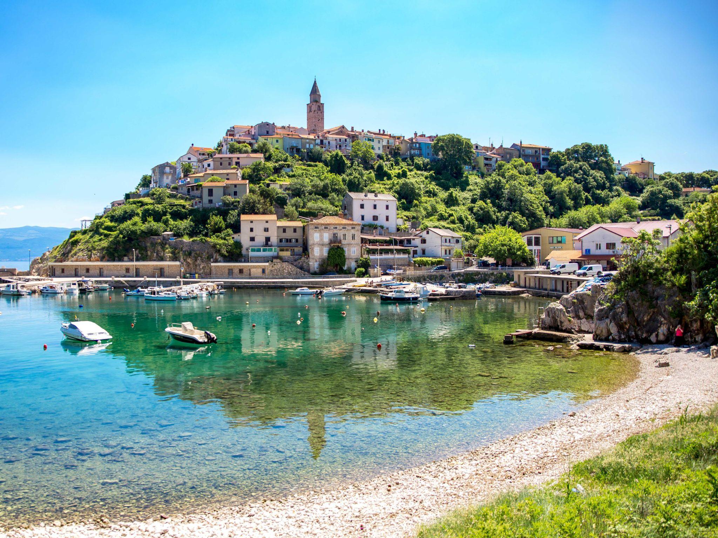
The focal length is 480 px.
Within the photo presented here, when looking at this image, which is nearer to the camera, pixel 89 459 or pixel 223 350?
pixel 89 459

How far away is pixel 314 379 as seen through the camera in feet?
76.5

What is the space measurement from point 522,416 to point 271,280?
5874 centimetres

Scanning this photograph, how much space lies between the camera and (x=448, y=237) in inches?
3076

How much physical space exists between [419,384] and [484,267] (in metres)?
53.9

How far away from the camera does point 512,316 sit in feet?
143

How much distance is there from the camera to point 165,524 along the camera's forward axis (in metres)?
11.0

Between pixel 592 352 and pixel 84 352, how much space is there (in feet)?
102

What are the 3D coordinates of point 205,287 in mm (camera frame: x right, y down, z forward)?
(-21016, 2564, 65750)

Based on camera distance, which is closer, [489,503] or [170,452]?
[489,503]

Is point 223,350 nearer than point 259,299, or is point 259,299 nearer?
point 223,350

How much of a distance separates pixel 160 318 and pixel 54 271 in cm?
4710

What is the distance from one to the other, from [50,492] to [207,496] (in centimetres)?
419

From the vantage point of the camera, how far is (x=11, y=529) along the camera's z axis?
10930 mm

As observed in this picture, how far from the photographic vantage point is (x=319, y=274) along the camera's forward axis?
7519 cm

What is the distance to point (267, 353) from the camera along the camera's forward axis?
96.5 ft

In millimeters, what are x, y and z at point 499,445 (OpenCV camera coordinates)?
(4415, 5548, 15086)

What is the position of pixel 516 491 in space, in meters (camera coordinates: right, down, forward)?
(3.70, 5.21, 11.26)

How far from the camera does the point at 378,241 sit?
78.7 meters

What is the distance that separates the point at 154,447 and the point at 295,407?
542 centimetres

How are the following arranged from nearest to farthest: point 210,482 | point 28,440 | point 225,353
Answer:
point 210,482 → point 28,440 → point 225,353

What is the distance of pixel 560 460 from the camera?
13.5m

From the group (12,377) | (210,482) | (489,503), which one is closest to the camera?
(489,503)
